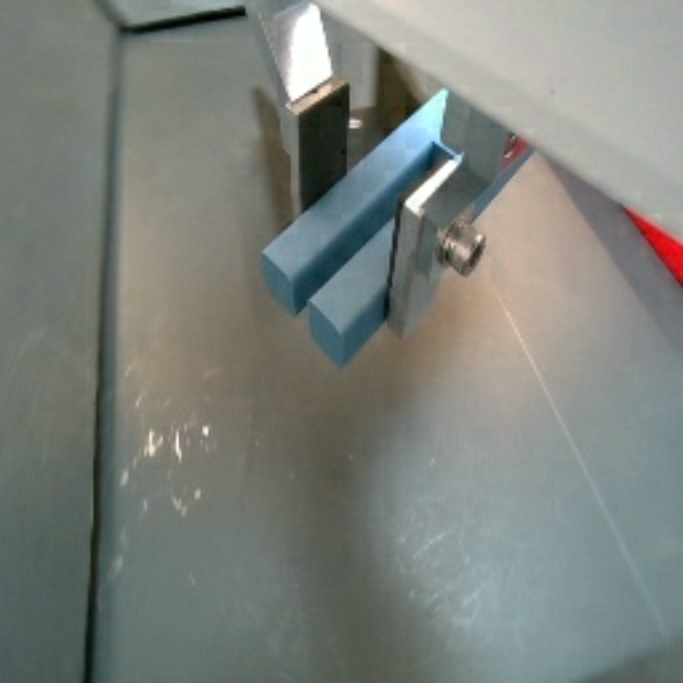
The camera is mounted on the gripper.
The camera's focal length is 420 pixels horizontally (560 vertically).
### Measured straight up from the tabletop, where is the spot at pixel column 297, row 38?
approximately 14.7 centimetres

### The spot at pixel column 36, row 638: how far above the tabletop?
approximately 2.3 centimetres

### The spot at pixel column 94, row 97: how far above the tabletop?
approximately 1.6 centimetres

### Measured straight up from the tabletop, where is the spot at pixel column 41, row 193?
approximately 3.6 centimetres

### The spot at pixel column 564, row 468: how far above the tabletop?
approximately 0.0 centimetres

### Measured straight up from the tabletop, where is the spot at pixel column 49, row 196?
approximately 3.3 centimetres

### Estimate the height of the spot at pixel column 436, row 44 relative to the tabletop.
approximately 17.4 centimetres

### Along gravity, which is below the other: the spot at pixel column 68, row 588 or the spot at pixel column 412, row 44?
the spot at pixel column 68, row 588

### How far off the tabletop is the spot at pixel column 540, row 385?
approximately 0.0 centimetres

